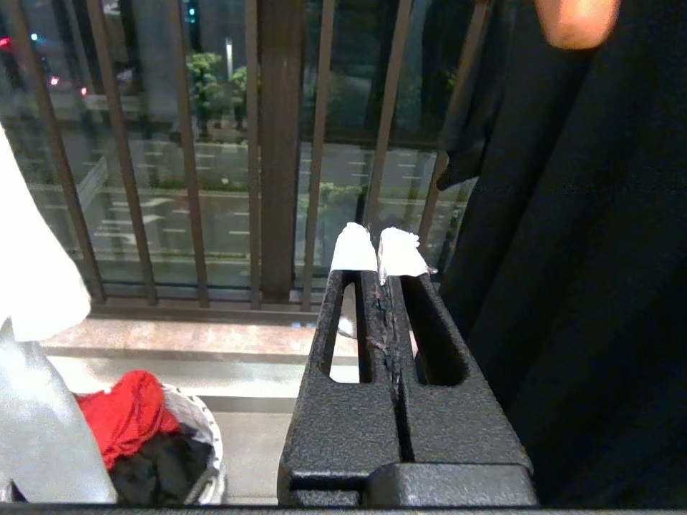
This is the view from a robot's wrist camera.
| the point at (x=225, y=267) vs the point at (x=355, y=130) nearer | the point at (x=355, y=130) |
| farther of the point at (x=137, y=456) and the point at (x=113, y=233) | the point at (x=113, y=233) |
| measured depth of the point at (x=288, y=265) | 110.9 centimeters |
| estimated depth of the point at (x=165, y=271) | 115.0 centimeters |
